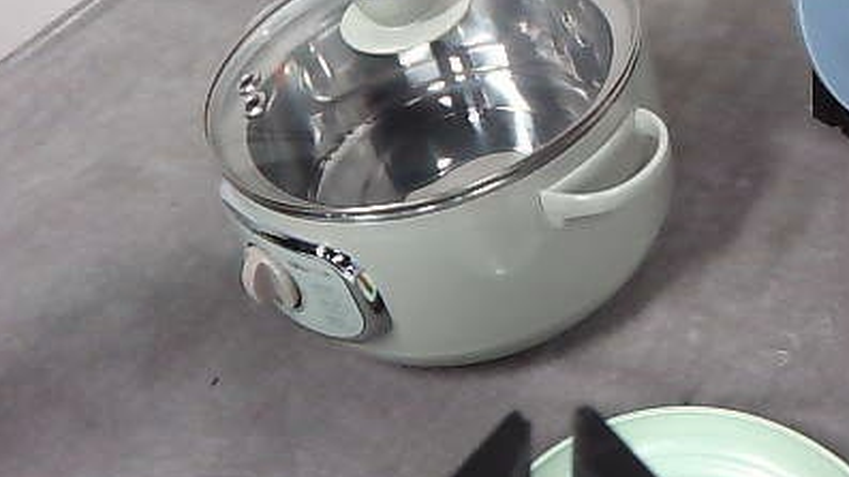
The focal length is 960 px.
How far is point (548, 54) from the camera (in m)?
0.588
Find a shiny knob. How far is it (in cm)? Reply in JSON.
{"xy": [270, 287], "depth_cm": 49.0}
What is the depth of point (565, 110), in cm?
60.0
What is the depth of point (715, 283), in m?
0.544
